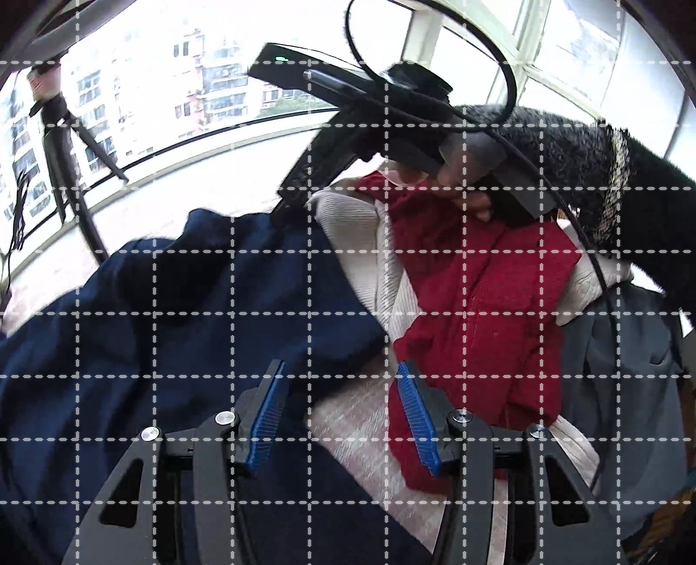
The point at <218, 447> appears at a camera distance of 6.1 cm.
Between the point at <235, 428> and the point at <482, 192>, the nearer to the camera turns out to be the point at <235, 428>.
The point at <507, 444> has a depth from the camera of 6.1 cm.
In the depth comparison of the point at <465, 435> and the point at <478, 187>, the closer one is the point at <465, 435>.
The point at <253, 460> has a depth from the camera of 6.3 cm.
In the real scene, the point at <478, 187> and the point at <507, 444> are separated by 14.5 cm, point to point.
